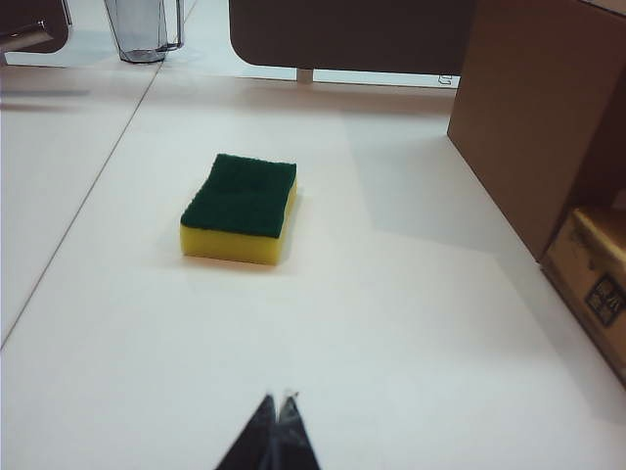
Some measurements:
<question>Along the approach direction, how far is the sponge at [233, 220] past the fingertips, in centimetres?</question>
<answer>About 21.4 cm along the axis.</answer>
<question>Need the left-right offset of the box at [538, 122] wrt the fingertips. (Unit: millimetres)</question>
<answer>It's 175 mm right.</answer>
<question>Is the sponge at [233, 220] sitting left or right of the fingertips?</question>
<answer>Left, no doubt.</answer>
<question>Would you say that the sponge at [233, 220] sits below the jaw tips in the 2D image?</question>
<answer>No.</answer>
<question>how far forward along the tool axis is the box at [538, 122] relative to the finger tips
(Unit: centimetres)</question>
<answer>Looks like 28.3 cm.</answer>
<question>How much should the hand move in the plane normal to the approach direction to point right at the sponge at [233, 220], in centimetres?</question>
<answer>It's 5.5 cm left and 6.3 cm down in the gripper's frame.</answer>
